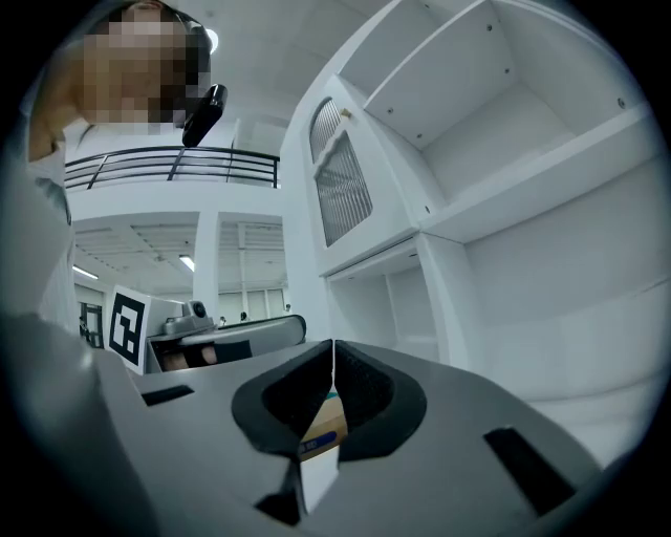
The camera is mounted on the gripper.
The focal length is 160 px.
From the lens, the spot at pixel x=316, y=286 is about 102.3 cm away.
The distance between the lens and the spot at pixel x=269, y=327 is 11.9 cm.
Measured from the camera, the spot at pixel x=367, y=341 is 41.7 cm away.
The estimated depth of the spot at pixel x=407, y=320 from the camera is 45.6 cm.
